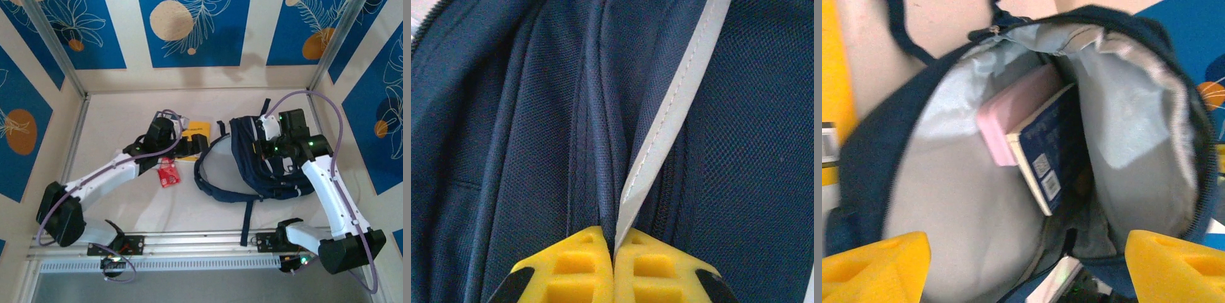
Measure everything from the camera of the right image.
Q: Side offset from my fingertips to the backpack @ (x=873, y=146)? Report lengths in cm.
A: left 11.3
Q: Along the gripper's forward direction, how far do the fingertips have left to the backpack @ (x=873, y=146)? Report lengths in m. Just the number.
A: 0.092
